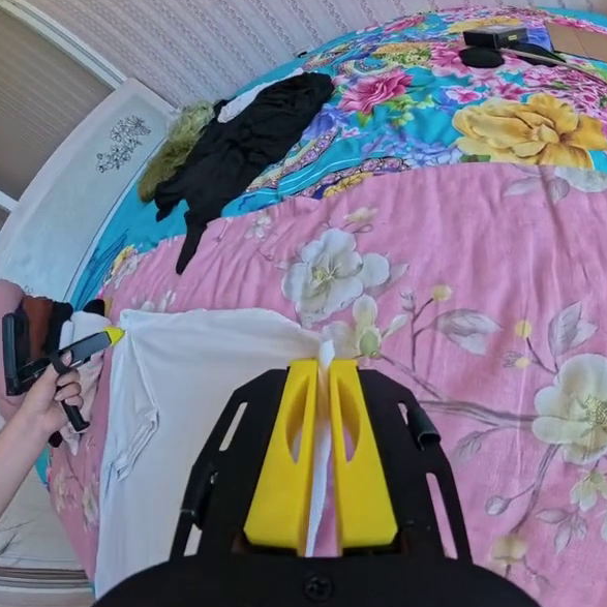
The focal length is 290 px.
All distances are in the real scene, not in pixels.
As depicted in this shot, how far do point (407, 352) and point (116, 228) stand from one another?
4.694ft

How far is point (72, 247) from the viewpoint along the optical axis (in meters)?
1.192

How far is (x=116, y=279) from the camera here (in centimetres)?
83.3

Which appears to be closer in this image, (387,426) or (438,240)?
(387,426)

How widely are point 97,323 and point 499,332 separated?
2.638 ft

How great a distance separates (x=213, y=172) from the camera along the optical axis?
69.9 centimetres

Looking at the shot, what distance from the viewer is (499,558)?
124mm

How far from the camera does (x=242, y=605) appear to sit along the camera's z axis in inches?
1.25

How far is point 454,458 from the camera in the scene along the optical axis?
0.177 m

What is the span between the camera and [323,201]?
433mm

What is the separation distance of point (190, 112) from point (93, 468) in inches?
48.78

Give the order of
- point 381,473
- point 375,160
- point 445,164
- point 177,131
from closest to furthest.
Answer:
1. point 381,473
2. point 445,164
3. point 375,160
4. point 177,131

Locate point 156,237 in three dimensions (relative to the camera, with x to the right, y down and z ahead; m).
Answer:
(-0.418, -0.201, 0.780)

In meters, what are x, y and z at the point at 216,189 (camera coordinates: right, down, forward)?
(-0.198, -0.264, 0.638)

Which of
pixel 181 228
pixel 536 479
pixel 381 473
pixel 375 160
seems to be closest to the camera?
pixel 381 473

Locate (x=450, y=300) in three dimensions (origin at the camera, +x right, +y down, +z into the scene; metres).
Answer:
(0.131, -0.007, 0.242)

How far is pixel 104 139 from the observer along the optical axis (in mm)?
1279

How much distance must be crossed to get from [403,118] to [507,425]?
0.477m

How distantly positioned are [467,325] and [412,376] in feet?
0.217

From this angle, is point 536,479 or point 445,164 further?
point 445,164

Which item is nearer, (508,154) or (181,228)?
(508,154)

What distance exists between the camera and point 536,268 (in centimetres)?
21.4

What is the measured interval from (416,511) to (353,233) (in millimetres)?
318
